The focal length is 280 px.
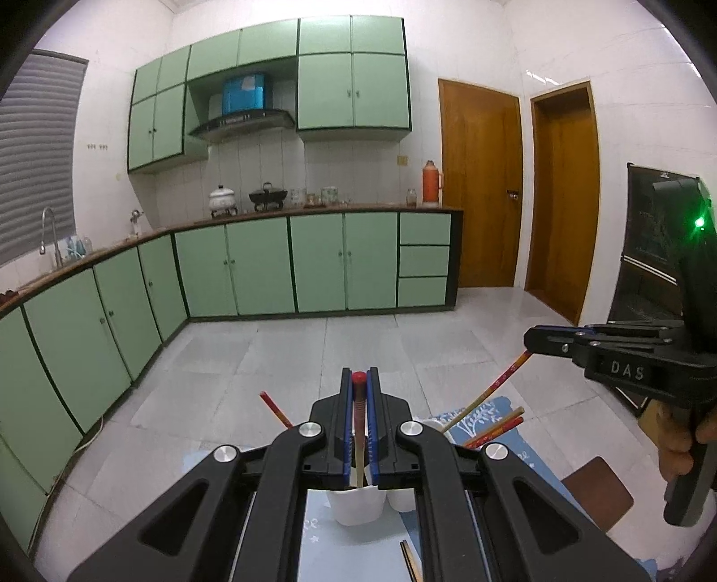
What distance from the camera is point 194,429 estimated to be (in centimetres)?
97.6

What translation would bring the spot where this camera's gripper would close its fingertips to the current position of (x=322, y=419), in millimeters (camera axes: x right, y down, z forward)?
(-12, 4, -44)

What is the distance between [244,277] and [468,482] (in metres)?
1.993

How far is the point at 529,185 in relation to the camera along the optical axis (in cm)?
211.1

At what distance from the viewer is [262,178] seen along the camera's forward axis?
2.058 metres

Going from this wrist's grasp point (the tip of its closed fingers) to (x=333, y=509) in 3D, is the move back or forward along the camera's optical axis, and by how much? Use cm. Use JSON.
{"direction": "forward", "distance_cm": 12.7}

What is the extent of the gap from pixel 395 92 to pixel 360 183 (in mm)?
842

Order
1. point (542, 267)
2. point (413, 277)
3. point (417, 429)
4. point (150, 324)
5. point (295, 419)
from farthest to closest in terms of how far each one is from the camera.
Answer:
point (542, 267)
point (413, 277)
point (150, 324)
point (295, 419)
point (417, 429)

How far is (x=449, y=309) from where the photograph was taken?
2072 mm

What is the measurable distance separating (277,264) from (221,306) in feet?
1.904

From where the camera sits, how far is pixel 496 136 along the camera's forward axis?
6.510ft

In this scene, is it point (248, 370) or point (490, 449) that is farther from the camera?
point (248, 370)

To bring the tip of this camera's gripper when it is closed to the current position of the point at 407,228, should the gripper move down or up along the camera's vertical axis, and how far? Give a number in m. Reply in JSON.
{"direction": "up", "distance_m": 0.550}

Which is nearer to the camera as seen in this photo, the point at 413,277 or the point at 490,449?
the point at 490,449

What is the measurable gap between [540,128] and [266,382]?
3.087 m

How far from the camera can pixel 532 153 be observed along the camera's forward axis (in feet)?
6.402

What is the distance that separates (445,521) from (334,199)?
6.314 feet

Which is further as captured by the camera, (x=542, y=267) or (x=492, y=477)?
(x=542, y=267)

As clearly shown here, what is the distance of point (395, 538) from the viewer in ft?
0.822

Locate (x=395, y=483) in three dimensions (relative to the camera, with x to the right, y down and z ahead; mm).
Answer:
(10, 51, 66)

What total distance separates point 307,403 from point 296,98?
6.225 ft

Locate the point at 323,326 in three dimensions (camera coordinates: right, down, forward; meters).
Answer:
(-0.241, 0.147, 1.890)

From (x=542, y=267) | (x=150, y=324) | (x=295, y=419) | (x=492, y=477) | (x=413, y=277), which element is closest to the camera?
(x=492, y=477)

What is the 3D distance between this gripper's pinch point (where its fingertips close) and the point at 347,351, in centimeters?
147.8

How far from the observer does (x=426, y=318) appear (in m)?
1.969

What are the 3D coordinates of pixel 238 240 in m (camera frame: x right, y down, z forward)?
(-0.833, -0.445, 1.739)

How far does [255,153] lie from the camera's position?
196.7cm
